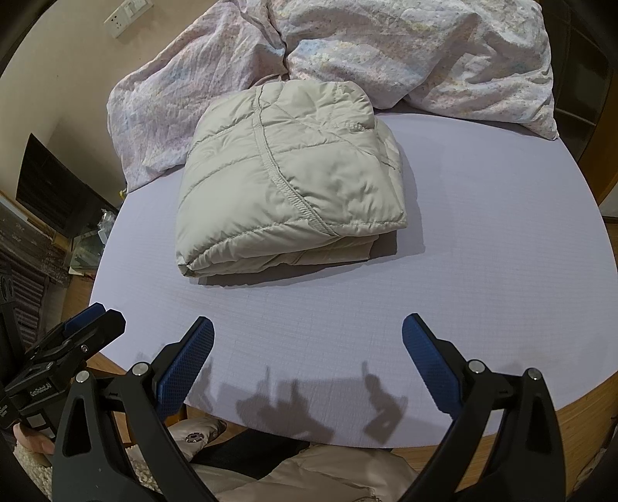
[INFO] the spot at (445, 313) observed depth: 23.5 cm
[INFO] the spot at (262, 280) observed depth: 31.9 cm
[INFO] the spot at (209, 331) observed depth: 10.9 cm
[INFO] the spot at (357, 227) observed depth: 23.8 cm
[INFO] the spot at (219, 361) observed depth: 28.5 cm
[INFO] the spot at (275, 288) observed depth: 30.9 cm
